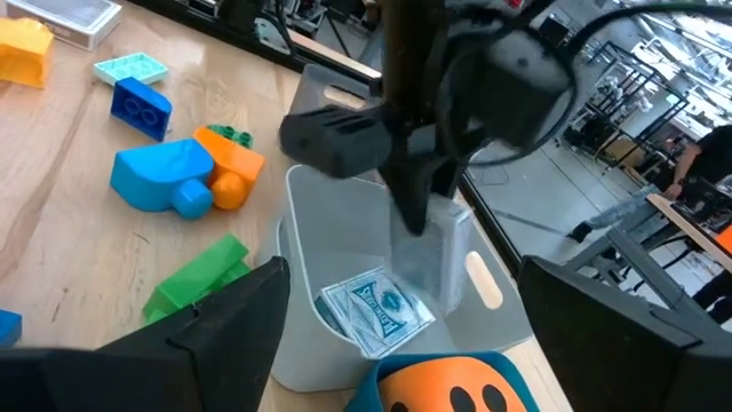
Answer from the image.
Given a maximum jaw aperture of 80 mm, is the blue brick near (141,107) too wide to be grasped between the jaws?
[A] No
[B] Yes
A
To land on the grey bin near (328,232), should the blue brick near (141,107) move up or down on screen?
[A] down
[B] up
A
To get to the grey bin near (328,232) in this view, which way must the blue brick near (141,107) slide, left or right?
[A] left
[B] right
B
